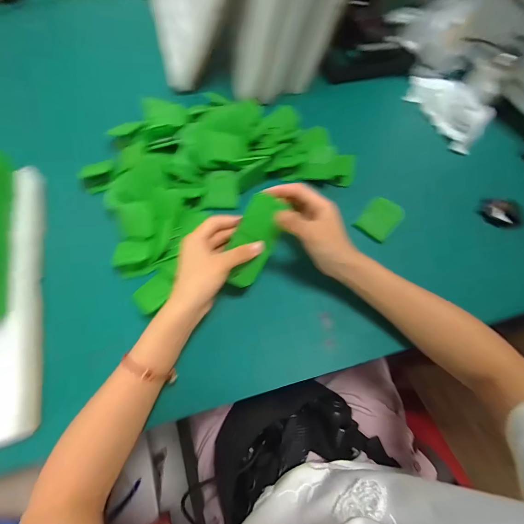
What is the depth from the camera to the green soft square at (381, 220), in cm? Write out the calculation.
Edge pixels: (392, 201), (367, 236)
True span across the view ~ 6.3 cm
Span in pixels = sqrt((392 - 367)**2 + (236 - 201)**2) = 43 px
Focal length ~ 290 px
Depth = focal length * true span / span in pixels = 290 * 6.3 / 43 = 42.5 cm
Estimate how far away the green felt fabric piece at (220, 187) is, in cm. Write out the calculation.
Edge pixels: (220, 170), (220, 209)
True span across the view ~ 5.9 cm
Span in pixels = 209 - 170 = 39 px
Depth = focal length * true span / span in pixels = 290 * 5.9 / 39 = 43.9 cm
